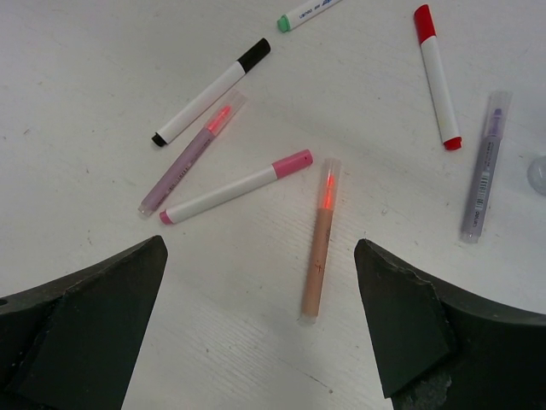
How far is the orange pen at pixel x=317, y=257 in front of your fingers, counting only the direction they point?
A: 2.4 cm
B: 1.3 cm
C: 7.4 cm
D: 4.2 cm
D
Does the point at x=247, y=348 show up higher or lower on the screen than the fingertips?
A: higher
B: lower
B
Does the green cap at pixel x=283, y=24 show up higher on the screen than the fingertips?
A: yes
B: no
A
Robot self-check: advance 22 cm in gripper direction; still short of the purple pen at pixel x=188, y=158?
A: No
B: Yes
A
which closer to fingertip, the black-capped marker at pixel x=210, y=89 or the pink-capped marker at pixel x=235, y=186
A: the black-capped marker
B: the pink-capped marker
B
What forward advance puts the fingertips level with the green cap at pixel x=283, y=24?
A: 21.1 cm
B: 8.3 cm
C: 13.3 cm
A
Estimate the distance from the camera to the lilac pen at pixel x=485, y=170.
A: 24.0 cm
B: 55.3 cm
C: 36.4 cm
A
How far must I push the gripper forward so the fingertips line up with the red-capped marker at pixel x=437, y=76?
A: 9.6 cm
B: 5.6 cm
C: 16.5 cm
C
